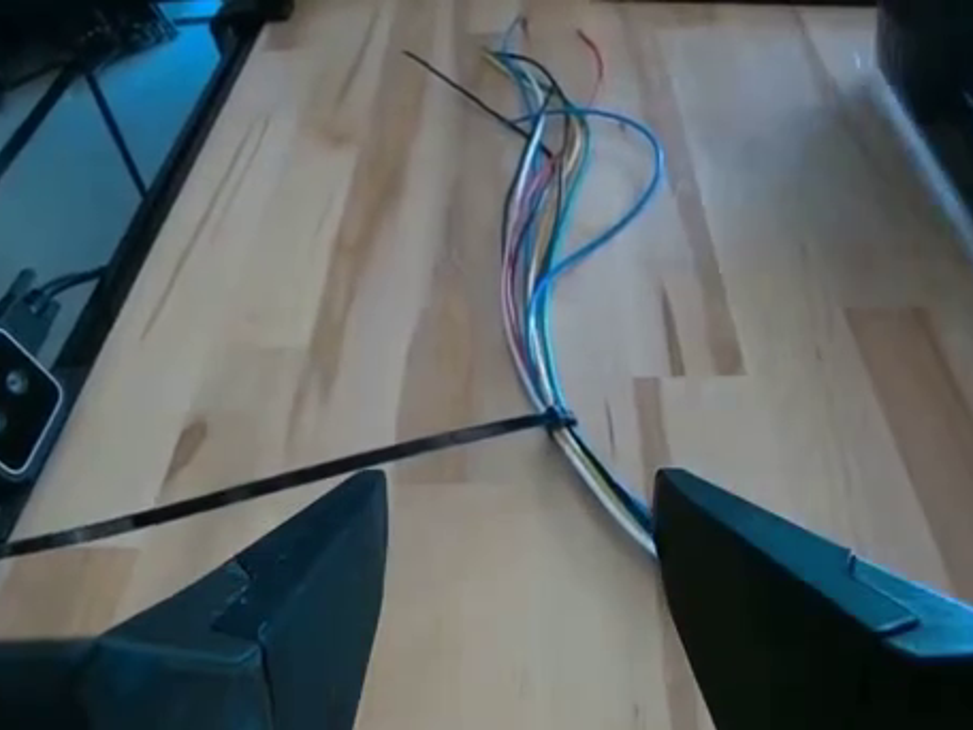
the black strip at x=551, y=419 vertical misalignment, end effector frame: 4.7 cm down
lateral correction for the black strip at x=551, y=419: right
